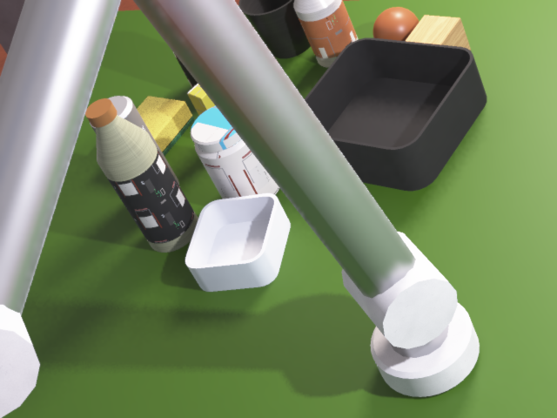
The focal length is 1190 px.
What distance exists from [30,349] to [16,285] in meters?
0.040

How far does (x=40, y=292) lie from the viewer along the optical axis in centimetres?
135.2

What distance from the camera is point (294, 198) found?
903 millimetres

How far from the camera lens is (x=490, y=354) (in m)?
1.056

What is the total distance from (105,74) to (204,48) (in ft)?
2.851

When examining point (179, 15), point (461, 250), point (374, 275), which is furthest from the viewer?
point (461, 250)

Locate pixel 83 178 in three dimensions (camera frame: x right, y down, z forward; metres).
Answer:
(-0.243, -0.037, 1.479)

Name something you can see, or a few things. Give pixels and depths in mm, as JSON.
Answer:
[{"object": "cup", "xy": [277, 26], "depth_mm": 1455}, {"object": "tray", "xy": [238, 243], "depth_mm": 1281}]

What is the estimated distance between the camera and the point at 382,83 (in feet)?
4.549

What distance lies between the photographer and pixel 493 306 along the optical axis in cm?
109.3

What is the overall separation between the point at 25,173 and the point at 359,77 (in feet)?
2.454

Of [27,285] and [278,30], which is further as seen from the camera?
[278,30]

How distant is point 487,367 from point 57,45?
1.721 feet

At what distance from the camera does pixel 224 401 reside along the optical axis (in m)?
1.133

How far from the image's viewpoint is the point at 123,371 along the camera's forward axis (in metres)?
1.212

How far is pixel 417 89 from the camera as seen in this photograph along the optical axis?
1.355 m

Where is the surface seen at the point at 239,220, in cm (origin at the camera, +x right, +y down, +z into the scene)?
(-4.3, 1.3, 130.2)

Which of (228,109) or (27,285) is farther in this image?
(228,109)
